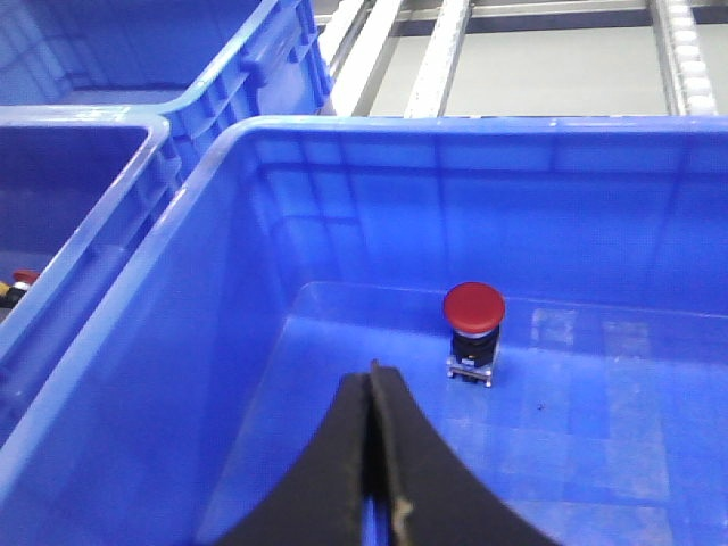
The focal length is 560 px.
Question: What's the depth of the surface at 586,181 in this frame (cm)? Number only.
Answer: 33.6

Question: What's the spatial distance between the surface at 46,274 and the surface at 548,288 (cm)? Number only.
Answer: 32.6

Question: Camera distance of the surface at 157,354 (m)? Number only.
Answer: 0.299

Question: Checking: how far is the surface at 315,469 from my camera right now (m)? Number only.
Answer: 0.078

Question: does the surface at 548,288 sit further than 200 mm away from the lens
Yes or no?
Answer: Yes

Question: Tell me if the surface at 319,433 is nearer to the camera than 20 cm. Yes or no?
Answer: Yes

